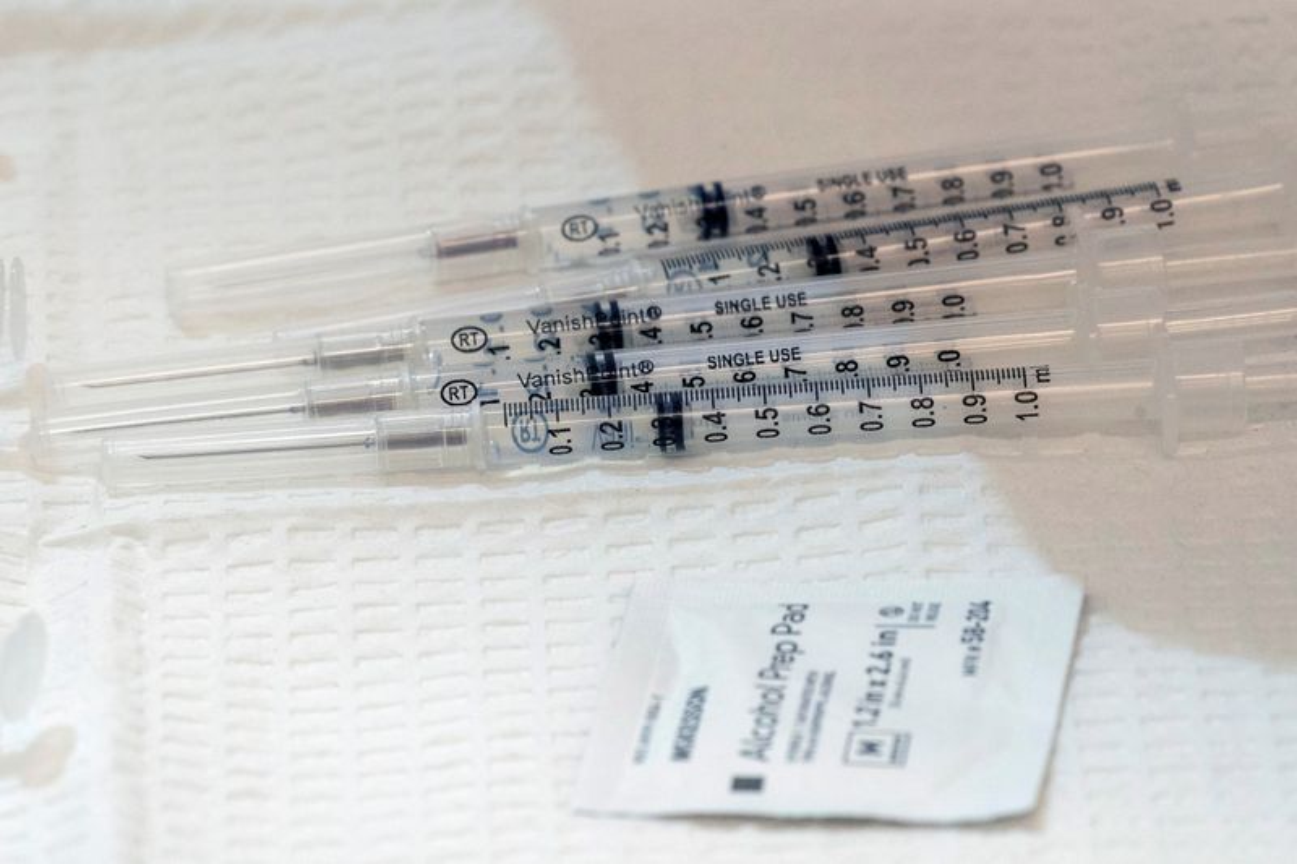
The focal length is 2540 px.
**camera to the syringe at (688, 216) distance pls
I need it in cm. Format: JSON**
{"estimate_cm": 30}

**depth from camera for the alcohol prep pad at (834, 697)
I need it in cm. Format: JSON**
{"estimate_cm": 25}

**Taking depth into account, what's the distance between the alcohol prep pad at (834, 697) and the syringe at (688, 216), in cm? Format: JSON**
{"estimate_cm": 8}

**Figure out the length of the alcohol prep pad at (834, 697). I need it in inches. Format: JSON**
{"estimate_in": 2}

